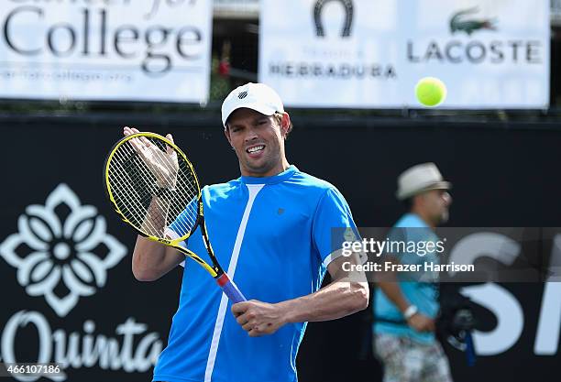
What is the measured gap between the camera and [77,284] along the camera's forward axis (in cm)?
1084

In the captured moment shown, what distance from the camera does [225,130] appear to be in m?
6.12

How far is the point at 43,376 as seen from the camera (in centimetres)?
1079

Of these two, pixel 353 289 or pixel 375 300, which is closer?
pixel 353 289

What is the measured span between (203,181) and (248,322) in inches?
221

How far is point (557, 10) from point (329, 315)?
9.12 metres

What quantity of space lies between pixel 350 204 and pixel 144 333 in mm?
1398

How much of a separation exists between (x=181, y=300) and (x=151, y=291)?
16.2 feet

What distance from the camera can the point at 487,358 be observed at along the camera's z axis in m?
10.9

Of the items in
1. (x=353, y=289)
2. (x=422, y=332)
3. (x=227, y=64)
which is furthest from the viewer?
(x=227, y=64)

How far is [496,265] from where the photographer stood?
11000 mm

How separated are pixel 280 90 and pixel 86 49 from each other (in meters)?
1.16

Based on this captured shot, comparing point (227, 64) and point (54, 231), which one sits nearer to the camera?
point (54, 231)

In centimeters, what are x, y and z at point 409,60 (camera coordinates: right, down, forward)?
(76, -77, 1118)

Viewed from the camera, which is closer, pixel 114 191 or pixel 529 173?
pixel 114 191

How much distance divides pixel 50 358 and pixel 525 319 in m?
2.73

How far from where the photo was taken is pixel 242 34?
14445 mm

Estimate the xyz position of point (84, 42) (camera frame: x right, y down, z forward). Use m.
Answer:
(-1.15, -0.87, 11.09)

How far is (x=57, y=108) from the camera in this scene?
1267cm

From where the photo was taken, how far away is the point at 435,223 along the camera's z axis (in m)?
10.7

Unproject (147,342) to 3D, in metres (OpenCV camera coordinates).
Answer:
(-0.76, 0.86, 10.80)

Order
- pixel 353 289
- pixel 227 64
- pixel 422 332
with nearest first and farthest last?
pixel 353 289 → pixel 422 332 → pixel 227 64

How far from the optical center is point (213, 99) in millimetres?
14195
